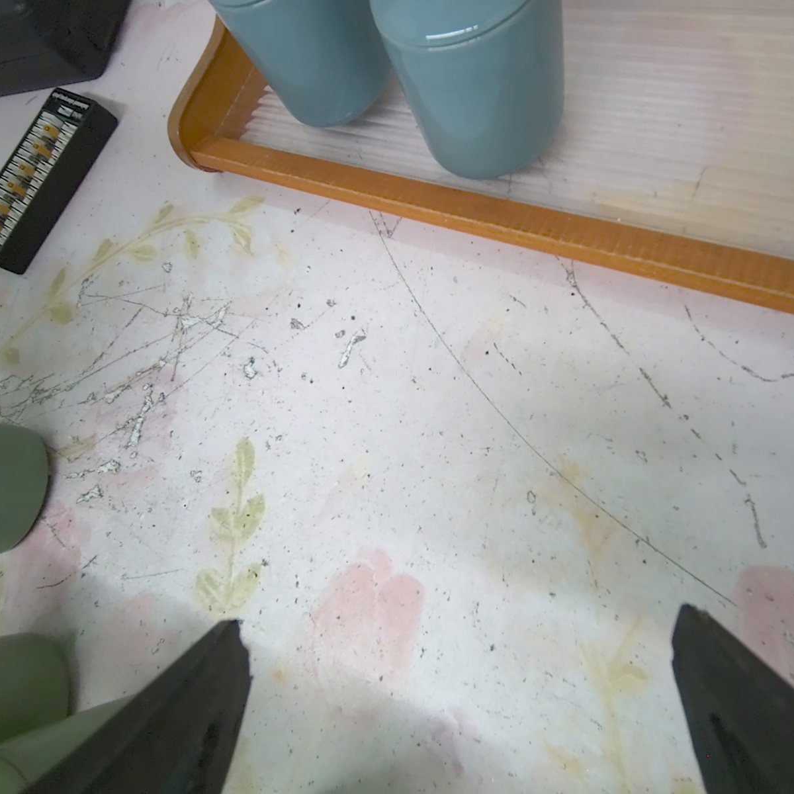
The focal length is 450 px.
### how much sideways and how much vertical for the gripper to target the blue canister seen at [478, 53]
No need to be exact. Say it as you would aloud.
right zero inches; up five inches

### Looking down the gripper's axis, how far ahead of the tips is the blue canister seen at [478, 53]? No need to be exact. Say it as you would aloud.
five inches

